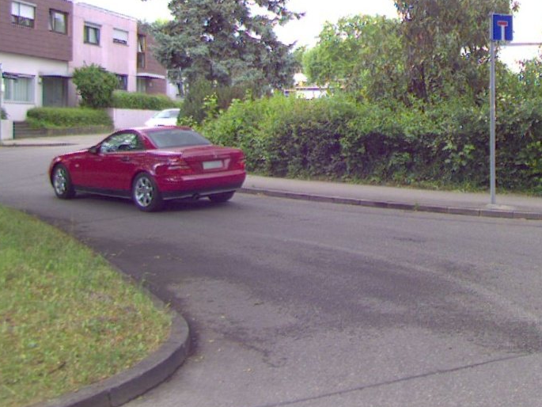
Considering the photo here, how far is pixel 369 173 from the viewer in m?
15.4

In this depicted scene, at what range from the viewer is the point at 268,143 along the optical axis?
1698cm

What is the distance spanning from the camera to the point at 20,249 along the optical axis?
7586mm

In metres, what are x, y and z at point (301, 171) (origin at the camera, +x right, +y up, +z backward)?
(0.66, 0.65, -16.26)

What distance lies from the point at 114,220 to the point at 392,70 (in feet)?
26.1

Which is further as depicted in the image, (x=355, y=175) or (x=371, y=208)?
(x=355, y=175)

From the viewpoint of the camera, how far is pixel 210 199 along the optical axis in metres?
13.0

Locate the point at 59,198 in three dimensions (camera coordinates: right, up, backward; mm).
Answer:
(-3455, 105, -13266)

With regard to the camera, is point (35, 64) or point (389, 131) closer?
point (389, 131)

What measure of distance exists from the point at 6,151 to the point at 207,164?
1406 cm

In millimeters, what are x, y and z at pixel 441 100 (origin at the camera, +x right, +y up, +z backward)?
(3252, 1878, -14566)

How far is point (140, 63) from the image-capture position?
51231 mm

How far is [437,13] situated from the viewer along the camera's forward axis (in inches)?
612

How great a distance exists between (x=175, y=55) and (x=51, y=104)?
1468 cm

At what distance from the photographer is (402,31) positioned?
17.0 metres

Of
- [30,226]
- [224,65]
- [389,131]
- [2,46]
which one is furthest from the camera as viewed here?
[2,46]

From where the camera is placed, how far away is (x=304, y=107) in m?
16.4

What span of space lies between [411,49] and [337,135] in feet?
11.3

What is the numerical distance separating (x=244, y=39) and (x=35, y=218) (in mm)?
14956

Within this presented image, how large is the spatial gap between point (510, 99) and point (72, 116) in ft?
94.2

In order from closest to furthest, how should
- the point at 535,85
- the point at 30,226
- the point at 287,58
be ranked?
the point at 30,226 → the point at 535,85 → the point at 287,58

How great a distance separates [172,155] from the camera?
11.9m

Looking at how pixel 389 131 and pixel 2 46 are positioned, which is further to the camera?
pixel 2 46
